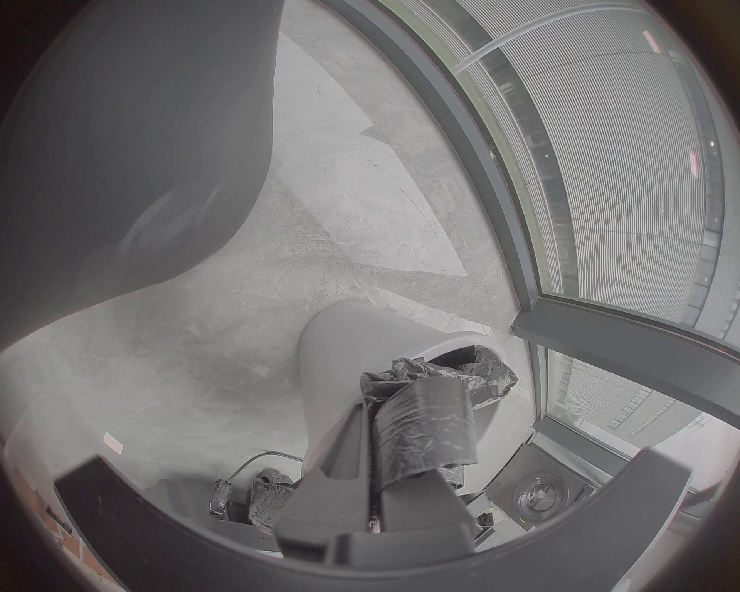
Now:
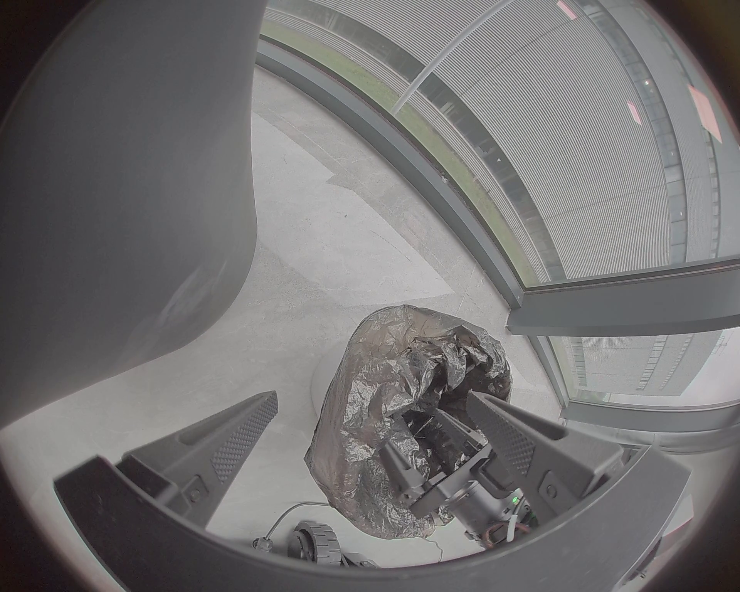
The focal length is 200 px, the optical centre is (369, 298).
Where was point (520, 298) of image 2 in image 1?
[534, 302]
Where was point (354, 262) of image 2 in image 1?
[373, 218]
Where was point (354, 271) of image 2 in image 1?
[371, 229]
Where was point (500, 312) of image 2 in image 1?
[510, 310]
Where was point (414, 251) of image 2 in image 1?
[441, 223]
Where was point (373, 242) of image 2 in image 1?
[399, 201]
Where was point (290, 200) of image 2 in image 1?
[315, 135]
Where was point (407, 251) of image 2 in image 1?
[433, 220]
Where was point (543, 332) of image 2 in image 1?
[545, 343]
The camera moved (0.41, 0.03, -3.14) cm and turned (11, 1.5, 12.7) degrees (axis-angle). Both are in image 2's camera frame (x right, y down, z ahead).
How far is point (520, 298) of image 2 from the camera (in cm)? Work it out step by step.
In image 1: (534, 302)
Lens distortion: too large to triangulate
Estimated depth ≈ 55.0 cm
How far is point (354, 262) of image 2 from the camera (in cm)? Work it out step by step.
In image 1: (373, 218)
Lens distortion: small
Without the rotation = (373, 218) rotated by (-11, -1.5, -12.7) degrees = (355, 261)
Shift in x = 355 - 354 = 1 px, too small to triangulate
Estimated depth ≈ 37.1 cm
